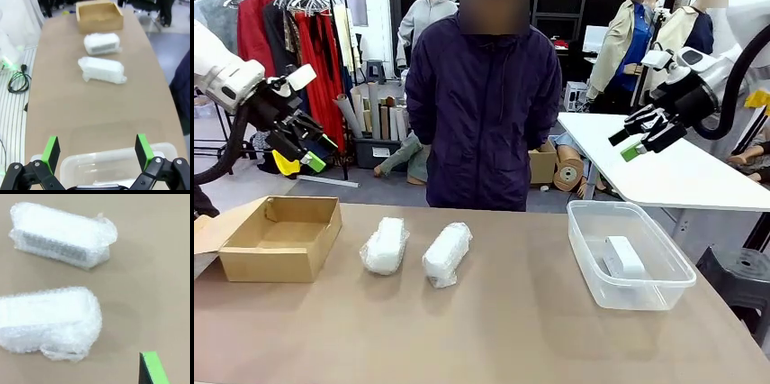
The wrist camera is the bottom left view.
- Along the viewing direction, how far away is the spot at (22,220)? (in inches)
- The spot at (22,220) sits about 16.8in away.
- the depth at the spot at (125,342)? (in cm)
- Roughly 43.9cm from the viewpoint.
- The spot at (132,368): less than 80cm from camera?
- Yes
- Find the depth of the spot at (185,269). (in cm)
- The camera is 49.2cm from the spot at (185,269).
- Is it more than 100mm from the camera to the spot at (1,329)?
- Yes
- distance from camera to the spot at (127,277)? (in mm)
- Its depth is about 482mm.
